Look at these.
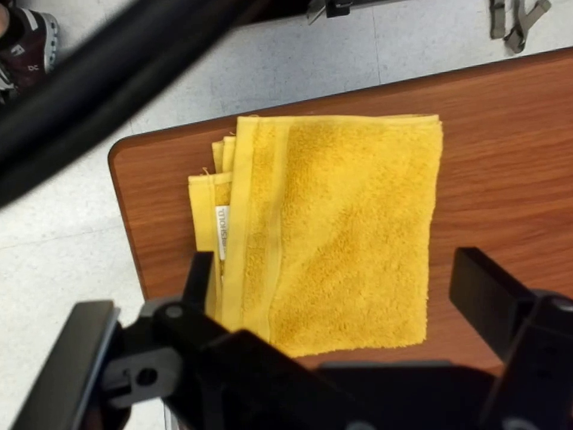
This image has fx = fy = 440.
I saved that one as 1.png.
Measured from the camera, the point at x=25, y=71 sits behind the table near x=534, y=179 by 23.6 in.
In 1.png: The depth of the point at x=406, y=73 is 39.5 in.
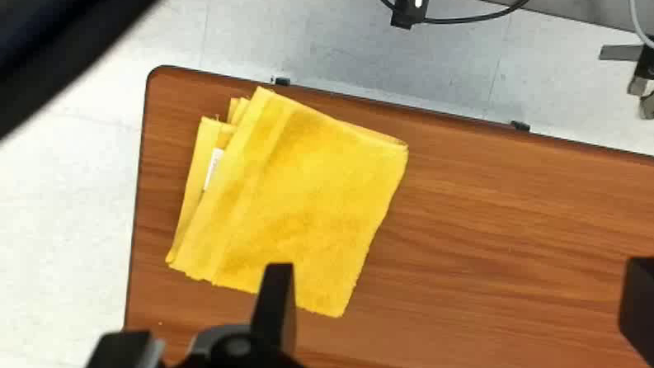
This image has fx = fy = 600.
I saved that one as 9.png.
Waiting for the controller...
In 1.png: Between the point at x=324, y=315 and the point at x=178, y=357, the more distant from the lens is the point at x=324, y=315.
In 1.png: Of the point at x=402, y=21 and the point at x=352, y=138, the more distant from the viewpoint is the point at x=402, y=21.
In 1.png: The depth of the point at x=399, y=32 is 38.5 in.
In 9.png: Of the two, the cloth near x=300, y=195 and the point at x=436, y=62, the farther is the point at x=436, y=62.
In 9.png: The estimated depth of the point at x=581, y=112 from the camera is 46.8 in.
